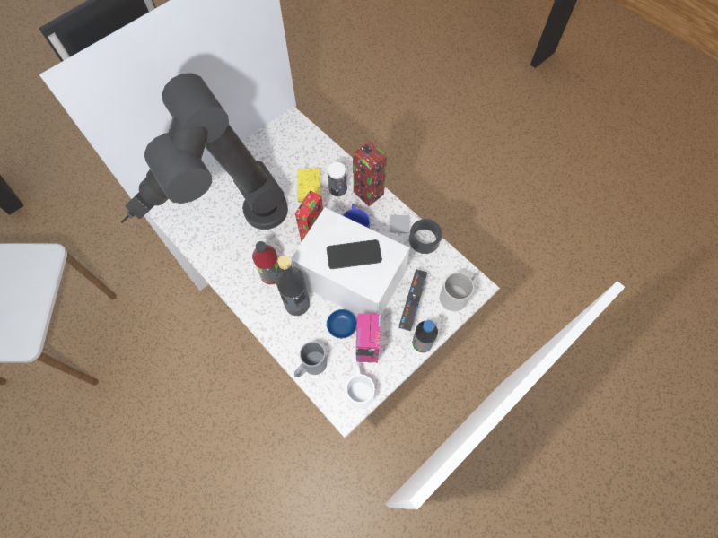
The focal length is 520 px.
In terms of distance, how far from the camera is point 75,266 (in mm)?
1993

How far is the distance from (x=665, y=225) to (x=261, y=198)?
196.3 centimetres

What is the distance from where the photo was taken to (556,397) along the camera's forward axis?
2.123 m

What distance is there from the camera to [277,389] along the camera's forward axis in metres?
2.139

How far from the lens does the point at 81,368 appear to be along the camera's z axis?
2.177m

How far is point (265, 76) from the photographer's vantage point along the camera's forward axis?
5.483 ft

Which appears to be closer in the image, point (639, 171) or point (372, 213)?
point (372, 213)

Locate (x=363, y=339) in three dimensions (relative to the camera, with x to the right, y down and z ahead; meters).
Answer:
(0.010, 0.182, 1.351)

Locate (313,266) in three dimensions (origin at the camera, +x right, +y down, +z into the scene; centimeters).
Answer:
(-12.3, -0.6, 142.0)

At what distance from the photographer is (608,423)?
2.080m

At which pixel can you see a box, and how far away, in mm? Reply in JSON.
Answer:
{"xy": [368, 337], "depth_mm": 1353}

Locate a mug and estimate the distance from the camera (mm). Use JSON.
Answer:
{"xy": [360, 390], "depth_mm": 1450}

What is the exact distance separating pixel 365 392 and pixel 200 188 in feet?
2.292

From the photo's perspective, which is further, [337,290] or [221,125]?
[337,290]

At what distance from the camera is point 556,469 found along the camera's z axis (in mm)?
2009

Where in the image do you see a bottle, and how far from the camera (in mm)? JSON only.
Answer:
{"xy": [424, 336], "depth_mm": 1388}

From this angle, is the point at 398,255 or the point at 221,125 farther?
the point at 398,255

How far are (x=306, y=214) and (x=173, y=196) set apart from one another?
0.422m

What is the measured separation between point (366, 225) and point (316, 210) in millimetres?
197

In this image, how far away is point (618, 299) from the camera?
229.9cm
